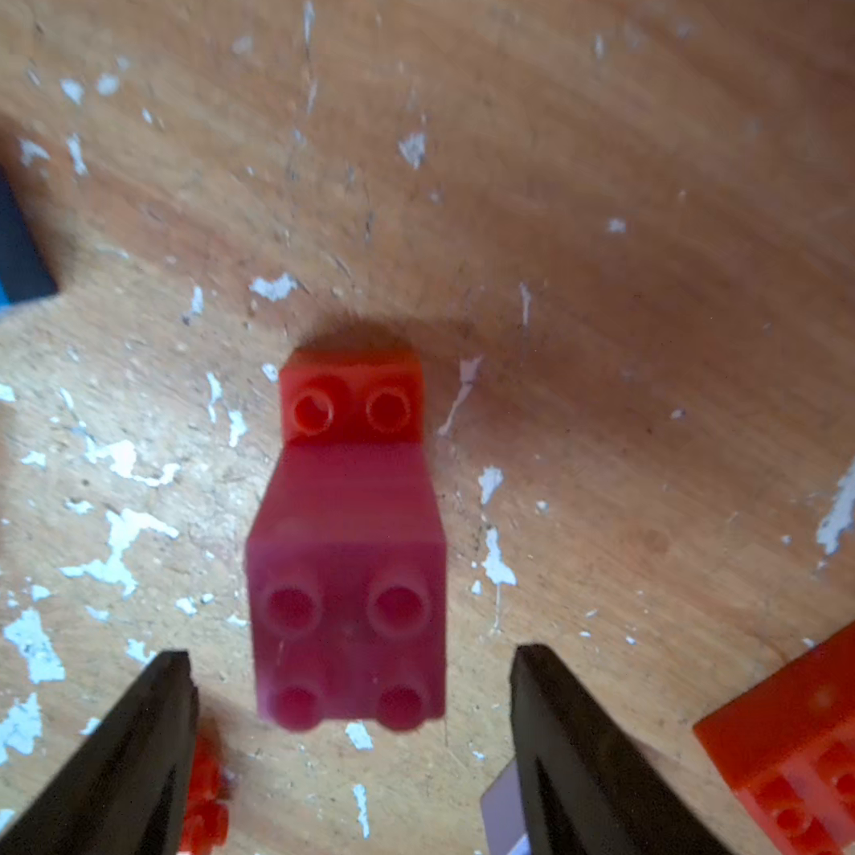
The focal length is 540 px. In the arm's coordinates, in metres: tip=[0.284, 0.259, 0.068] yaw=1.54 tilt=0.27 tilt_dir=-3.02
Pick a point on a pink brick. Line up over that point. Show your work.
Pink brick: at (345, 567)
Where the gripper would land: (356, 678)
Error right in the picture ≈ -0.002 m
Error up in the picture ≈ 0.025 m
Picture right, in the arm's axes = (cos(yaw), sin(yaw)) = (cos(1.54), sin(1.54)) = (0.031, 1.000)
Picture up, in the arm's axes = (-sin(yaw), cos(yaw)) = (-1.000, 0.031)
Move = error right · picture right + error up · picture up = -0.002 · (0.031, 1.000) + 0.025 · (-1.000, 0.031) = (-0.025, -0.001) m
New position = tip + move = (0.284, 0.259) + (-0.025, -0.001) = (0.259, 0.258) m
Distance to move = √((-0.025)² + (-0.001)²) = 0.025 m
Lined up already (within 0.02 m)? 0.025 ≥ 0.02, so no
